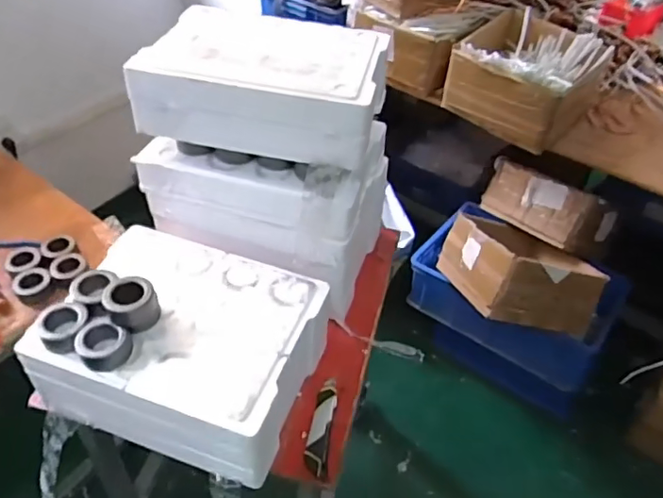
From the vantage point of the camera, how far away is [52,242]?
3.835 feet

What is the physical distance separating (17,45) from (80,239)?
744mm

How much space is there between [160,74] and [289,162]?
9.38 inches

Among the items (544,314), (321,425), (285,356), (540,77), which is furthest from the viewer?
(544,314)

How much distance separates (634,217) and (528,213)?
505 millimetres

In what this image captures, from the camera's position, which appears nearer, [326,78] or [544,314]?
[326,78]

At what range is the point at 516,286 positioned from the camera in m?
1.33

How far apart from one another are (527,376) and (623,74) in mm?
935

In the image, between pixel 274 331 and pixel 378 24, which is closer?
pixel 274 331

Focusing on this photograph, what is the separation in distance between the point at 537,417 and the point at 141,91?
1.38 m

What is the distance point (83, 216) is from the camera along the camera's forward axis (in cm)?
126.3

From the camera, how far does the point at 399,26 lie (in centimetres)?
144.8

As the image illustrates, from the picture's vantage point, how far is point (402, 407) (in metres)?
1.85

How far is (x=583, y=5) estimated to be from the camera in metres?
1.49

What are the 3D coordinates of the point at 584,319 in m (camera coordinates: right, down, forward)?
(0.711, 0.197, 1.510)

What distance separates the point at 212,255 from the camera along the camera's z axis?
933 mm

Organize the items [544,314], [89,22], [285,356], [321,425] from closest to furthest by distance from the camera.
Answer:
[285,356] < [321,425] < [544,314] < [89,22]

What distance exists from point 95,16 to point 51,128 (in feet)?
1.21

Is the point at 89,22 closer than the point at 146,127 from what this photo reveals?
No

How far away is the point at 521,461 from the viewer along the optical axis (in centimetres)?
158.9

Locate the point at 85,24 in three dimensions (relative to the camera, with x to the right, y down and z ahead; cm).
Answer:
(-74.8, -68.5, 164.7)

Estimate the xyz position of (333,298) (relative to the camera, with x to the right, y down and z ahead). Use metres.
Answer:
(0.004, 0.088, 0.971)

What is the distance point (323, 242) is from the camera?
87.9 cm
